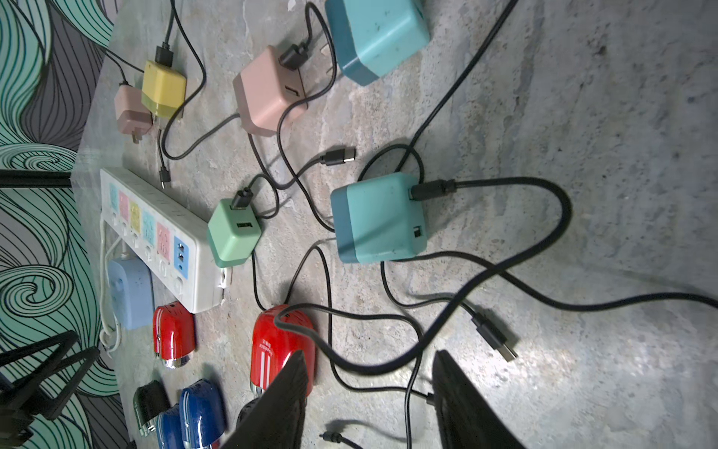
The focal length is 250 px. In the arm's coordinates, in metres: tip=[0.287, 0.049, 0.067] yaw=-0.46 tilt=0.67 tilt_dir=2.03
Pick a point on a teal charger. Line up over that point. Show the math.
Teal charger: pixel (380, 225)
Going straight down, the gripper lands at: (423, 307)
Gap right in the image ≈ -0.014 m
Gap up in the image ≈ 0.047 m
Image right, in the arm's axes = (cos(yaw), sin(yaw)) = (cos(-0.46), sin(-0.46)) = (0.896, -0.444)
Image up, in the arm's axes = (-sin(yaw), cos(yaw)) = (0.444, 0.896)
Move = gap right × image right + gap up × image up = -0.014 × (0.896, -0.444) + 0.047 × (0.444, 0.896) = (0.008, 0.048) m
Goal = tip + move = (0.287, 0.049) + (0.008, 0.048) = (0.295, 0.097) m
Length of the move = √(0.008² + 0.048²) = 0.049 m
Lined up already (within 0.02 m)? 0.049 ≥ 0.02, so no
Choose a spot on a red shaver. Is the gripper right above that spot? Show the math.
Red shaver: pixel (173, 323)
Going straight down, the gripper lands at: (423, 307)
Gap right in the image ≈ -0.302 m
Gap up in the image ≈ -0.080 m
Image right, in the arm's axes = (cos(yaw), sin(yaw)) = (cos(-0.46), sin(-0.46)) = (0.896, -0.444)
Image up, in the arm's axes = (-sin(yaw), cos(yaw)) = (0.444, 0.896)
Move = gap right × image right + gap up × image up = -0.302 × (0.896, -0.444) + (-0.080) × (0.444, 0.896) = (-0.306, 0.062) m
Goal = tip + move = (0.287, 0.049) + (-0.306, 0.062) = (-0.019, 0.111) m
Length of the move = √((-0.306)² + 0.062²) = 0.312 m
Lined up (within 0.02 m)? 0.312 ≥ 0.02, so no
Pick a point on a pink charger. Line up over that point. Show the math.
Pink charger: pixel (267, 86)
Going straight down, the gripper lands at: (423, 307)
Gap right in the image ≈ -0.102 m
Gap up in the image ≈ 0.129 m
Image right, in the arm's axes = (cos(yaw), sin(yaw)) = (cos(-0.46), sin(-0.46)) = (0.896, -0.444)
Image up, in the arm's axes = (-sin(yaw), cos(yaw)) = (0.444, 0.896)
Move = gap right × image right + gap up × image up = -0.102 × (0.896, -0.444) + 0.129 × (0.444, 0.896) = (-0.034, 0.161) m
Goal = tip + move = (0.287, 0.049) + (-0.034, 0.161) = (0.253, 0.210) m
Length of the move = √((-0.034)² + 0.161²) = 0.165 m
Lined up already (within 0.02 m)? 0.165 ≥ 0.02, so no
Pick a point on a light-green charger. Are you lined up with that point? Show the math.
Light-green charger: pixel (235, 231)
Going straight down, the gripper lands at: (423, 307)
Gap right in the image ≈ -0.150 m
Gap up in the image ≈ 0.034 m
Image right, in the arm's axes = (cos(yaw), sin(yaw)) = (cos(-0.46), sin(-0.46)) = (0.896, -0.444)
Image up, in the arm's axes = (-sin(yaw), cos(yaw)) = (0.444, 0.896)
Move = gap right × image right + gap up × image up = -0.150 × (0.896, -0.444) + 0.034 × (0.444, 0.896) = (-0.119, 0.097) m
Goal = tip + move = (0.287, 0.049) + (-0.119, 0.097) = (0.168, 0.146) m
Length of the move = √((-0.119)² + 0.097²) = 0.154 m
Lined up (within 0.02 m)? 0.154 ≥ 0.02, so no
